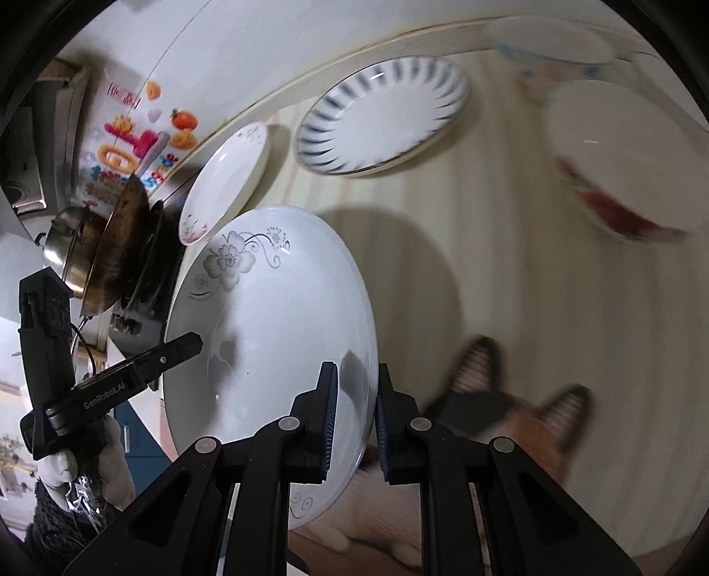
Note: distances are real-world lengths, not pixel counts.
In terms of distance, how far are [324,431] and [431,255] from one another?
0.137 meters

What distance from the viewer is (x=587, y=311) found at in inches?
4.43

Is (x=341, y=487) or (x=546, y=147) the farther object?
(x=546, y=147)

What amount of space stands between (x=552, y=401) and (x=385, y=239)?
15.5 centimetres

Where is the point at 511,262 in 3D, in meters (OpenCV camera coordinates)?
(0.096, -0.023, 0.145)

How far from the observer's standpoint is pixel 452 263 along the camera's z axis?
0.542ft

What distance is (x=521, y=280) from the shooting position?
139 mm

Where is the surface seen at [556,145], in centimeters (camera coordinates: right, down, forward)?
(15.2, -11.6, 13.7)

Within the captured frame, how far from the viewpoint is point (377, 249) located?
19.7 centimetres

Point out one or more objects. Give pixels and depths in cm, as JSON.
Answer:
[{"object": "pan", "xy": [120, 248], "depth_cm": 31.8}]

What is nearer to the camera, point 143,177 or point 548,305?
point 548,305

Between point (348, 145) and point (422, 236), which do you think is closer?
point (422, 236)

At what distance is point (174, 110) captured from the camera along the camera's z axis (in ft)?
1.080

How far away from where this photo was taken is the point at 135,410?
42.7 cm

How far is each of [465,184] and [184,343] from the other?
230mm

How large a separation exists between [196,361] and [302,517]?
0.455 ft

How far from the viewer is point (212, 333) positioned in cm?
18.5

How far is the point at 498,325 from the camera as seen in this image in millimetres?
141
